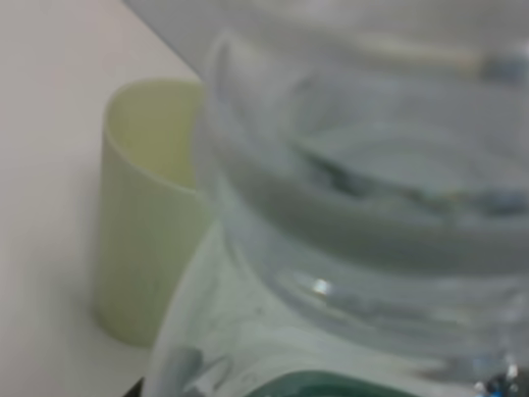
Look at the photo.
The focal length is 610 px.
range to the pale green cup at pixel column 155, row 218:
10.0 in.
